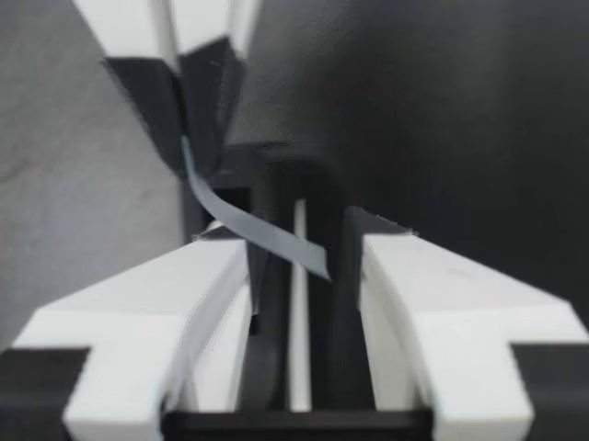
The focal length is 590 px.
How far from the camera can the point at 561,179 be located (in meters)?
0.321

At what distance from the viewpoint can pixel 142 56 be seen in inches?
4.87

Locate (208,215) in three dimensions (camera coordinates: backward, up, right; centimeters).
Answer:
(-30.8, 0.7, -4.4)

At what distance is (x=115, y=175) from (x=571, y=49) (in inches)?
11.21

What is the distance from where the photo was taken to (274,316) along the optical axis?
0.304 m

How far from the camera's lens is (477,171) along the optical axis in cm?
33.1

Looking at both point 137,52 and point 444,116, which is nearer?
point 137,52

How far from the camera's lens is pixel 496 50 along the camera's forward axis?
0.339 metres

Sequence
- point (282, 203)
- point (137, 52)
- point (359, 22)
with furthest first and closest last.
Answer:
point (359, 22) → point (282, 203) → point (137, 52)

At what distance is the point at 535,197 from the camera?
32.3 centimetres

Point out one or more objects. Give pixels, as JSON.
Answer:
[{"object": "short tape strip", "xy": [258, 232]}]

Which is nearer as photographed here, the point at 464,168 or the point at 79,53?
the point at 464,168

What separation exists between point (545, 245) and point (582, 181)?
4.1 cm

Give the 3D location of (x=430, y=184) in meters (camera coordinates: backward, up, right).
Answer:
(-0.336, 0.026, 0.079)

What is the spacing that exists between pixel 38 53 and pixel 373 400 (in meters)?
0.320

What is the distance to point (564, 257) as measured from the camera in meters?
0.315

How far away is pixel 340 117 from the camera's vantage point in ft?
1.158

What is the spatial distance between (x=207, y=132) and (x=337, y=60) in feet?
0.797
